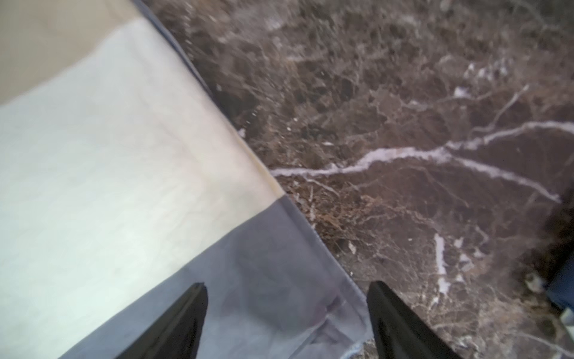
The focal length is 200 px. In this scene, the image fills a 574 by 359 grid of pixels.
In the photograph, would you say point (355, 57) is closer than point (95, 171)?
No

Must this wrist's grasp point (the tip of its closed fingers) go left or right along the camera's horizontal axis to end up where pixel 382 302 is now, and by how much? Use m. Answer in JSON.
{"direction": "right", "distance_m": 0.039}

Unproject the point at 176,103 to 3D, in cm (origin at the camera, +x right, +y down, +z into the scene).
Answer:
(-6.6, -4.3, 12.3)

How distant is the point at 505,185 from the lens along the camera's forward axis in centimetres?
13.9

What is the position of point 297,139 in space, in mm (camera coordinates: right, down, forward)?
(9, -25, 131)

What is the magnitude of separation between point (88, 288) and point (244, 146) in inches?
4.36

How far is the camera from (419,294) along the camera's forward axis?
0.454ft

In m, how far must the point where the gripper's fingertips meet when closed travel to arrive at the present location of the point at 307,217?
0.049

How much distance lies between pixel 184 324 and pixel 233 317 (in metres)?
0.058

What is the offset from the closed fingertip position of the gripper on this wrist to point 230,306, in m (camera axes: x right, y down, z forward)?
(-0.034, 0.022, 0.029)

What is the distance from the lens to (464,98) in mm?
135

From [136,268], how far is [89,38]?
12.4 centimetres

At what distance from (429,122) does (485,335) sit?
0.146 meters

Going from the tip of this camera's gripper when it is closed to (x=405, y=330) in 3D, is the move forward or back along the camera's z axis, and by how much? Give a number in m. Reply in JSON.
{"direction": "back", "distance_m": 0.028}

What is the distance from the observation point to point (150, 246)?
4.40 inches

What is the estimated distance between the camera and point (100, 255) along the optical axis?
0.354 feet

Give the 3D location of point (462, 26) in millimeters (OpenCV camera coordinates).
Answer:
(118, -95, 133)

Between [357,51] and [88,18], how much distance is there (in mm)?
161

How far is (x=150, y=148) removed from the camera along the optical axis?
0.116 metres

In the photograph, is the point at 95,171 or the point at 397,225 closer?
the point at 95,171

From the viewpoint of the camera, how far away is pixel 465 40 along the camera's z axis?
0.134 meters

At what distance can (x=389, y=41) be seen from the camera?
0.131 meters

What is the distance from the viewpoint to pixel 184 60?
12.5 cm

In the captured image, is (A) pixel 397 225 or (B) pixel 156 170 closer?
(B) pixel 156 170
